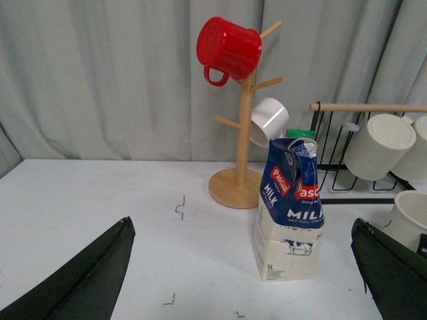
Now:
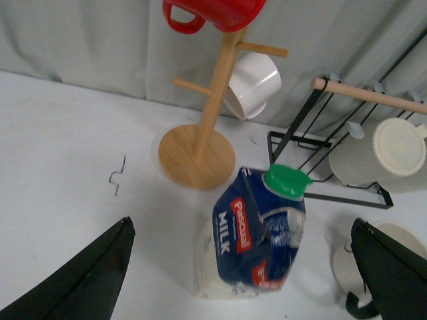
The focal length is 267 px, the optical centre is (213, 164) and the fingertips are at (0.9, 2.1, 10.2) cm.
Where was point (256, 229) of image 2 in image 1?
[290, 170]
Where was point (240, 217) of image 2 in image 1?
[279, 178]
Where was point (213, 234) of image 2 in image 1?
[263, 201]
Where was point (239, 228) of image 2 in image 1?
[280, 184]
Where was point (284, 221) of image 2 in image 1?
[303, 146]
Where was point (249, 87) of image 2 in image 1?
[267, 120]
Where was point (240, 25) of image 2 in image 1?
[250, 71]
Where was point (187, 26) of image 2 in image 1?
[219, 82]
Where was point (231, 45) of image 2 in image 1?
[247, 89]
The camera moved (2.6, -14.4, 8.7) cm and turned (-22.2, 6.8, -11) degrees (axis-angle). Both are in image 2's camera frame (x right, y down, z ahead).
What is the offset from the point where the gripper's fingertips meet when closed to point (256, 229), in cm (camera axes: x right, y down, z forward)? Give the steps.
Same point in image 1: (290, 170)
Lens distortion: small
Without the rotation = (290, 170) rotated by (22.2, -6.8, 11) degrees = (268, 76)
Parallax in y = 76 - 229 = -153 px
Pixels from centre = 76 - 164 = -88 px
Depth = (focal length · move down - pixels from centre · move ahead) / parallax = (267 · (-14.4) - (-88) · 8.7) / (-153) = (-3844.8 - (-765.6)) / (-153) = -3079.2 / (-153) = 20.1 cm
Right of the camera = (x - centre x) · depth / focal length = (256 - 213) · 20.1 / 267 = 3.2 cm
Down from the camera = (y - centre y) · depth / focal length = (229 - 164) · 20.1 / 267 = 4.9 cm
Offset = (right, down, depth) - fingertips = (3.2, 4.9, 20.1) - (0.9, 2.1, 10.2) = (2.3, 2.8, 9.9) cm
Would the fingertips close on that exact spot? no
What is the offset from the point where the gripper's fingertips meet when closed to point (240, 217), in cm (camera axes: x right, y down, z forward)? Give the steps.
Same point in image 1: (279, 178)
Lens distortion: small
Without the rotation = (279, 178) rotated by (22.2, -6.8, 11) degrees = (255, 82)
Parallax in y = 82 - 217 = -135 px
Pixels from centre = 82 - 164 = -82 px
Depth = (focal length · move down - pixels from centre · move ahead) / parallax = (267 · (-14.4) - (-82) · 8.7) / (-135) = (-3844.8 - (-713.4)) / (-135) = -3131.4 / (-135) = 23.2 cm
Right of the camera = (x - centre x) · depth / focal length = (240 - 213) · 23.2 / 267 = 2.3 cm
Down from the camera = (y - centre y) · depth / focal length = (217 - 164) · 23.2 / 267 = 4.6 cm
Offset = (right, down, depth) - fingertips = (2.3, 4.6, 23.2) - (0.9, 2.1, 10.2) = (1.4, 2.5, 13.0) cm
Would the fingertips close on that exact spot? no
